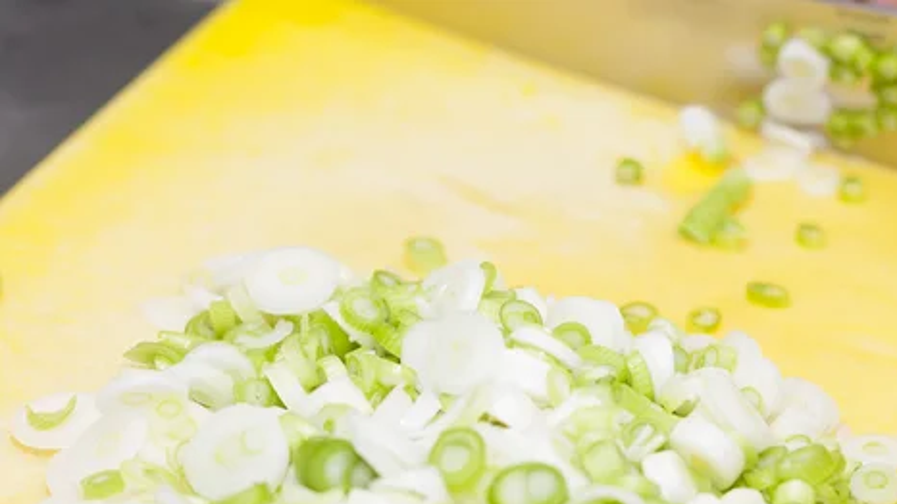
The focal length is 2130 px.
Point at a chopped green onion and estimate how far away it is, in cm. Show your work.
Pixel: (530, 491)
Edge pixels: (489, 491), (568, 491)
Size in pixels = 568 - 489 = 79 px
Actual size: about 1.2 cm
Distance = focal length * actual size / size in pixels = 2130 * 1.2 / 79 = 32.4 cm
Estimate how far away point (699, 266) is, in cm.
42.0
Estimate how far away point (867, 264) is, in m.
0.42
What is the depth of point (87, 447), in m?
0.35
